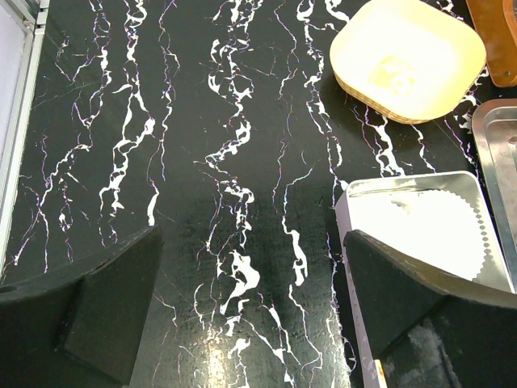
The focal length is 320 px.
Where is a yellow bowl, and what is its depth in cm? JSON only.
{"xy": [406, 58], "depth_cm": 36.4}
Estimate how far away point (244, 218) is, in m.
0.313
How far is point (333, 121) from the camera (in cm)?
34.5
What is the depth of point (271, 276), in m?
0.294
